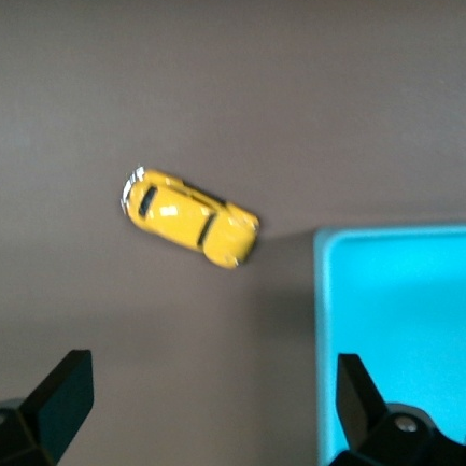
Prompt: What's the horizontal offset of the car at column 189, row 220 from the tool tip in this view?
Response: For the car at column 189, row 220: 30 mm to the left.

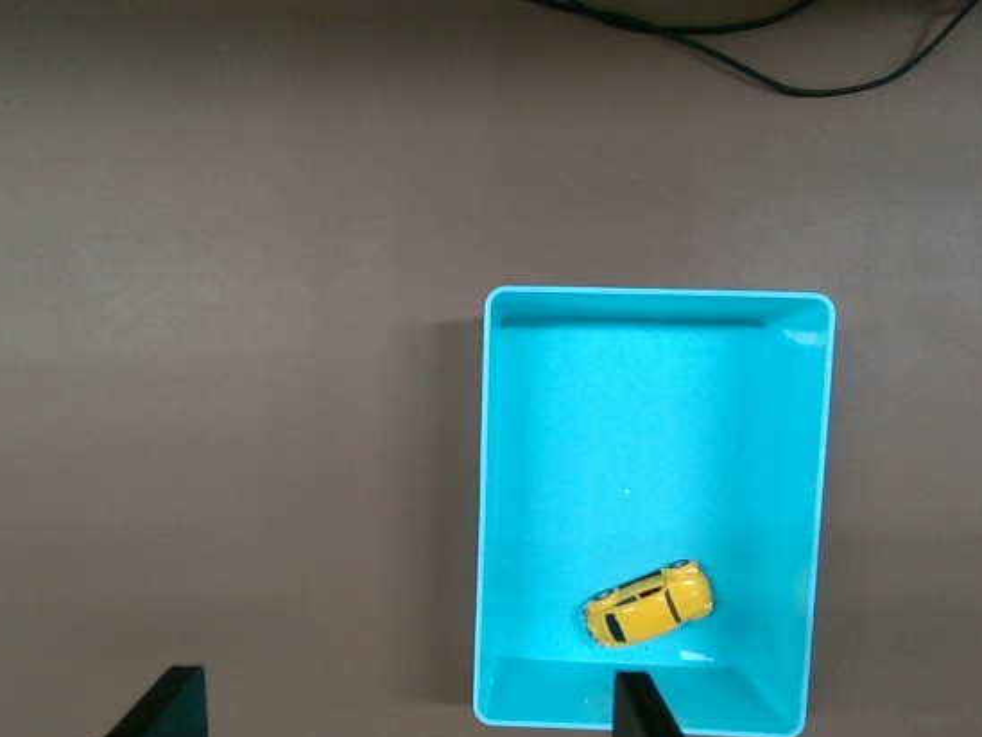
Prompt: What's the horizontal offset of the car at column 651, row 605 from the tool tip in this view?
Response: For the car at column 651, row 605: 168 mm to the right.

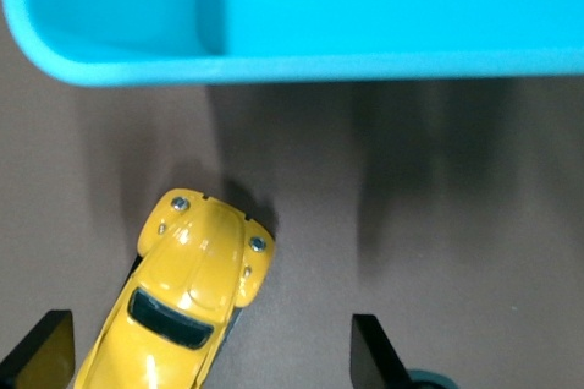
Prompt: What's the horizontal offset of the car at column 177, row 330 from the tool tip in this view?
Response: For the car at column 177, row 330: 13 mm to the left.

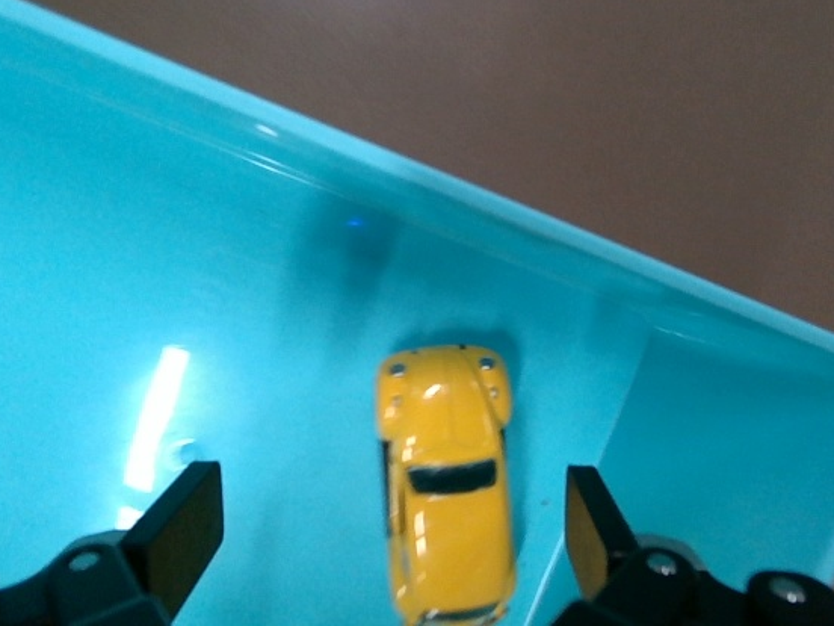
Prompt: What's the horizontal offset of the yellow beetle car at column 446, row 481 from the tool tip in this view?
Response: For the yellow beetle car at column 446, row 481: 14 mm to the right.

